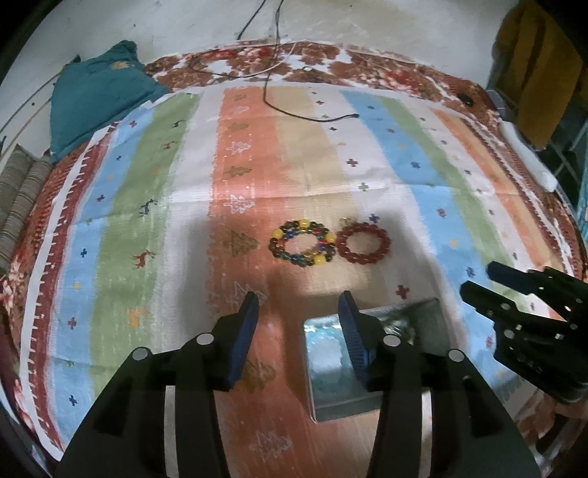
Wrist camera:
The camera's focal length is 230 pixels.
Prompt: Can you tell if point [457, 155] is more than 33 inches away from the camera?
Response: no

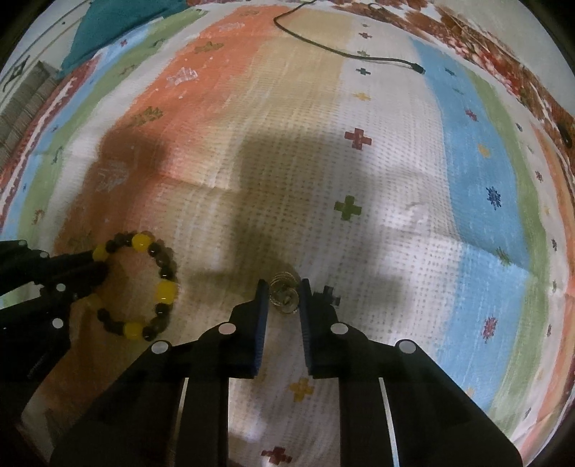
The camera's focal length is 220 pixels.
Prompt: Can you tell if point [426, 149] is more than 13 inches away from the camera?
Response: no

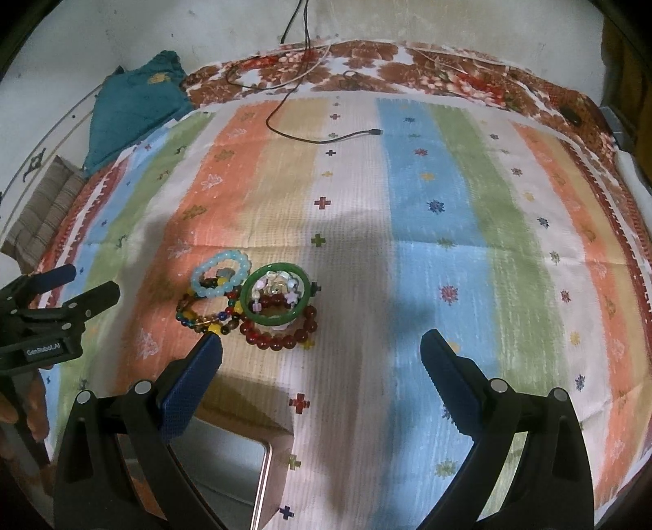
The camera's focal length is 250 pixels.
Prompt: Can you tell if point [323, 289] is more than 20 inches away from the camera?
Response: no

